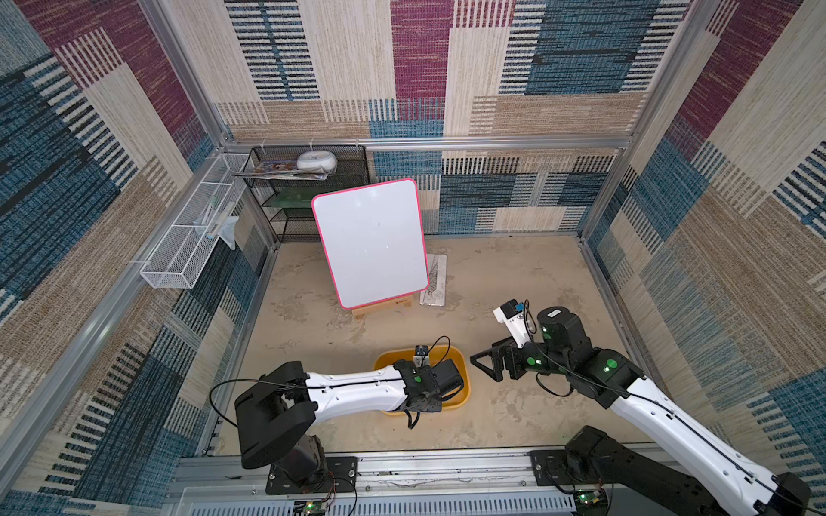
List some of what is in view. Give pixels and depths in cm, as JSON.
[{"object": "white ruler package", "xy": [434, 294], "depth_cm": 105.6}, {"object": "magazine on shelf", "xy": [267, 170], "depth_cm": 92.5}, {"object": "black wire shelf rack", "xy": [285, 180], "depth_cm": 81.5}, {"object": "white round device", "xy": [322, 161], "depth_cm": 90.1}, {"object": "pink framed whiteboard", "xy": [377, 230], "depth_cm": 89.4}]
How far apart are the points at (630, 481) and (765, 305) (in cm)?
42.3
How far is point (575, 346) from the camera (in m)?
0.55
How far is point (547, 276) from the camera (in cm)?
111.6
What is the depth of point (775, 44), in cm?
59.3
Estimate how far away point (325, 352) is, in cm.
94.4
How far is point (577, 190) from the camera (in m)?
1.12
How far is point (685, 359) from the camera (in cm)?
81.5
